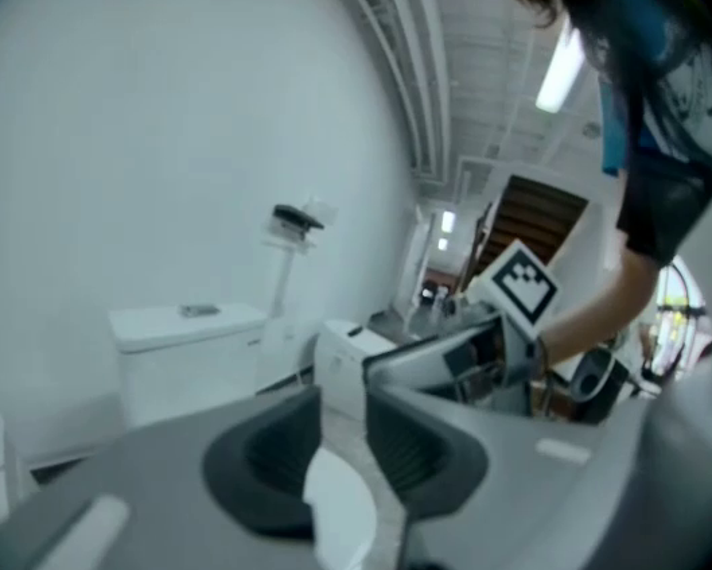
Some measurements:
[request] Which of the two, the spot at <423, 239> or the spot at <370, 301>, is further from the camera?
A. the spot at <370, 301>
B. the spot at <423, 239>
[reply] B. the spot at <423, 239>
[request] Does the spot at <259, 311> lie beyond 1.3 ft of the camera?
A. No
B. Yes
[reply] B. Yes
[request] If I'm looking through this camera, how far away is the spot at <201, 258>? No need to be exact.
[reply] 2 ft
